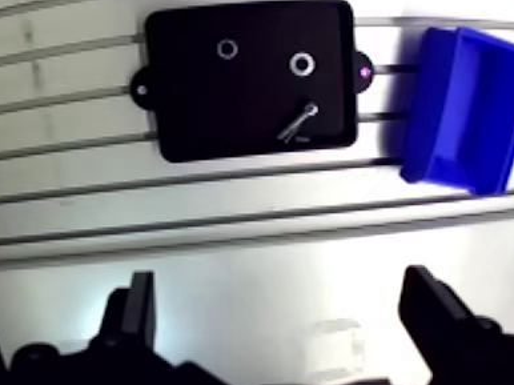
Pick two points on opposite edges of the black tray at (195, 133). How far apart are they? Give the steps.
Actual span ≈ 15.0 cm
Edge pixels: (239, 3), (253, 155)
Span in pixels = √((253 − 239)² + (155 − 3)²) = 153 px
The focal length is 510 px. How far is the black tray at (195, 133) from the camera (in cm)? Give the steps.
Distance = focal length × actual span ÷ span in pixels = 510 × 15.0 ÷ 153 = 50.0 cm
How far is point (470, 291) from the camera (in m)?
0.580
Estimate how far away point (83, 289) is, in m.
0.572
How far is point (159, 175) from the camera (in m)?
0.528
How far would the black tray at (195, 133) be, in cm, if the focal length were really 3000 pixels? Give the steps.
Distance = focal length × actual span ÷ span in pixels = 3000 × 15.0 ÷ 153 = 294.1 cm
